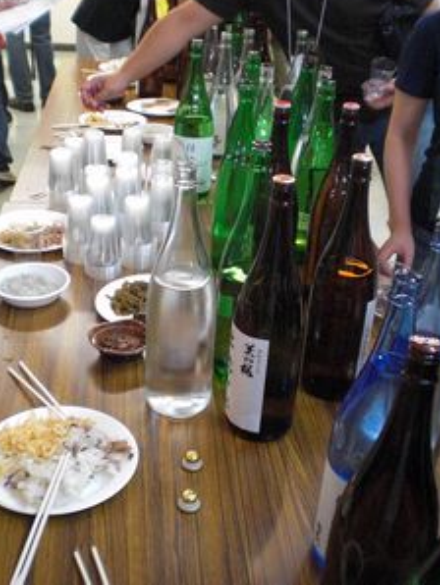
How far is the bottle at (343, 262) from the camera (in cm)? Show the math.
Endpoints: (356, 154), (332, 402)
True size ≈ 39.3 cm
Size in pixels = √((356 - 332)² + (402 - 154)²) = 249 px
Focal length ≈ 740 px
Distance from the camera = focal length · true size / size in pixels = 740 · 39.3 / 249 = 116.8 cm
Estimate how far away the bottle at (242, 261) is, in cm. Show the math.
Endpoints: (270, 143), (214, 366)
True size ≈ 37.0 cm
Size in pixels = √((270 - 214)² + (366 - 143)²) = 230 px
Distance from the camera = focal length · true size / size in pixels = 740 · 37.0 / 230 = 119.0 cm
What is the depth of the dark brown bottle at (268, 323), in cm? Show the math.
Endpoints: (281, 174), (258, 439)
True size ≈ 38.4 cm
Size in pixels = √((281 - 258)² + (439 - 174)²) = 266 px
Distance from the camera = focal length · true size / size in pixels = 740 · 38.4 / 266 = 106.8 cm
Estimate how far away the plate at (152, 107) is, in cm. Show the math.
Endpoints: (126, 105), (177, 108)
True size ≈ 19.5 cm
Size in pixels = √((177 - 126)² + (108 - 105)²) = 51 px
Distance from the camera = focal length · true size / size in pixels = 740 · 19.5 / 51 = 282.9 cm
